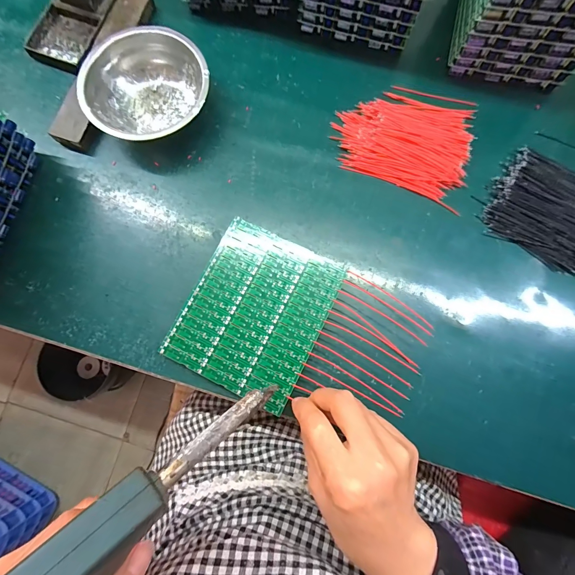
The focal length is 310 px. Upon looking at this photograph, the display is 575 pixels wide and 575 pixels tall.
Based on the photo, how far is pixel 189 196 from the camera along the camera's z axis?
325 mm

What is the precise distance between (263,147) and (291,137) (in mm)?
33

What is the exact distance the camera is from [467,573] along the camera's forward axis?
222 mm

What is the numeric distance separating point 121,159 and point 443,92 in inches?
14.58

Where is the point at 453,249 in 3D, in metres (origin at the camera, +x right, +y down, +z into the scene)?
(0.168, -0.039, 0.310)

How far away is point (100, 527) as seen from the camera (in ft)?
0.510

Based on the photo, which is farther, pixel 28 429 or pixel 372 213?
pixel 28 429

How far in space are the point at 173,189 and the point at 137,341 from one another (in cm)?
16.1

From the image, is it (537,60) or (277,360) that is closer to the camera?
(277,360)

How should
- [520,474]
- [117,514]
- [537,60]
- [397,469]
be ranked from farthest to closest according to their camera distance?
[537,60], [520,474], [397,469], [117,514]

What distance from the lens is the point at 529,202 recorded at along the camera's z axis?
1.012 feet

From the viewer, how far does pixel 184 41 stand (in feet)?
1.032

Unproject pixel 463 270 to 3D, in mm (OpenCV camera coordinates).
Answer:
(175, -17, 304)

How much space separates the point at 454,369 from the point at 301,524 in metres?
0.199

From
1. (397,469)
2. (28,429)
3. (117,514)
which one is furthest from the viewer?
(28,429)

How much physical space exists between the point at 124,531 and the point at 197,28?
478mm

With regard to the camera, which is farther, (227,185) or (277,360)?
(227,185)

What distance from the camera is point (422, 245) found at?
312 mm

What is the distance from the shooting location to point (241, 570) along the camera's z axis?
0.733 ft

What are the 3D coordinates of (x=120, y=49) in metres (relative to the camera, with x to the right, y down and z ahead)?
(-0.176, -0.251, 0.322)

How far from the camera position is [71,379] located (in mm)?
858

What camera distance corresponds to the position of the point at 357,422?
0.710 ft

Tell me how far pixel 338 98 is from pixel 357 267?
0.647 ft
